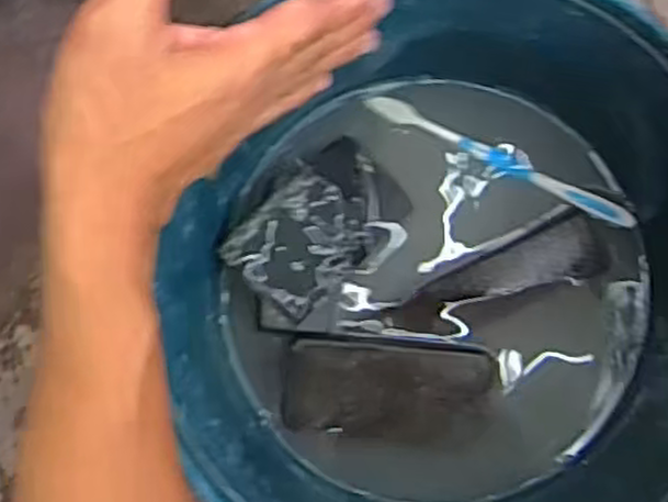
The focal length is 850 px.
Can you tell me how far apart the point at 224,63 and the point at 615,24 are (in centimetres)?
19.6

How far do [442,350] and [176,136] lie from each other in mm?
258

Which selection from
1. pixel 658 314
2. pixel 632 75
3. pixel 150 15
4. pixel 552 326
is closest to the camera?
pixel 150 15

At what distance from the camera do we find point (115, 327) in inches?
13.59

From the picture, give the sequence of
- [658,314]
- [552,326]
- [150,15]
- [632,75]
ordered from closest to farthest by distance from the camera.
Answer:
[150,15] < [632,75] < [658,314] < [552,326]

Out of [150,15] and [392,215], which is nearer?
[150,15]

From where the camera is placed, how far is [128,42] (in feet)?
1.059

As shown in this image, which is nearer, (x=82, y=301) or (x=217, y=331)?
(x=82, y=301)

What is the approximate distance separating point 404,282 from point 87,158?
0.853 feet

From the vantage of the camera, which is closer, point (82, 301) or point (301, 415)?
point (82, 301)

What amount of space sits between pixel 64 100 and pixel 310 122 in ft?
0.798

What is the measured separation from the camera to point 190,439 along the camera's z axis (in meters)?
0.406

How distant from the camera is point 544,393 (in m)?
0.632

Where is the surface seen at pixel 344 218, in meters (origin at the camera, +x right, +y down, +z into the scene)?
(0.007, -0.021, 0.539)

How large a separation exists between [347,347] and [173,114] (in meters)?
0.237

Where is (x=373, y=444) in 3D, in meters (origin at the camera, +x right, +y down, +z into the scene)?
(0.025, 0.122, 0.542)

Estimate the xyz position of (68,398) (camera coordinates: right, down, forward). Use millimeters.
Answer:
(-104, 58, 344)

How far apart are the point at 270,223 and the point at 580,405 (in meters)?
0.260

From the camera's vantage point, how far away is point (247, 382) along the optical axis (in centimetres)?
53.8

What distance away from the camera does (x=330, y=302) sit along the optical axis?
21.04 inches

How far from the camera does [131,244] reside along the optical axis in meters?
0.347

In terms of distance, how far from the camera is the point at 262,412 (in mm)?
531

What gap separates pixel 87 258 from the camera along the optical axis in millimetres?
340
